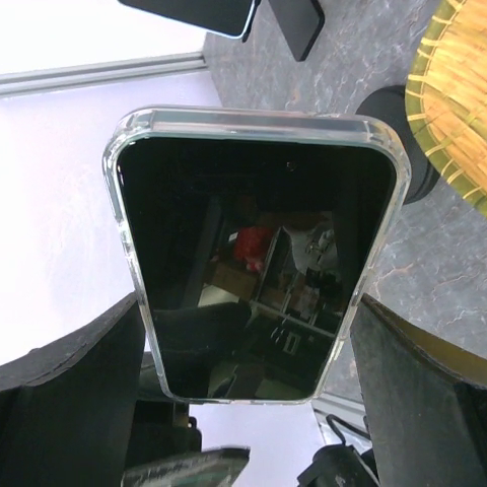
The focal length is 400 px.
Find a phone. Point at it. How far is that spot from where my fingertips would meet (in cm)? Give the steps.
Where the fingertips would meet: pixel (251, 300), depth ≈ 14.9 cm
Phone: pixel (255, 215), depth ≈ 10.9 cm
Ahead = object depth - fingertip depth = 10.9 - 14.9 = -4.0 cm
Right of the fingertips ≈ 0.1 cm
Down from the fingertips ≈ -2.9 cm
Total distance = √(ahead² + right² + down²) = √((-4.0)² + 0.1² + (-2.9)²) = 4.9 cm
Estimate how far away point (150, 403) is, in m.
0.243
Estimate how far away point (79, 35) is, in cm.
69.0
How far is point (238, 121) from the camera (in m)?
0.092
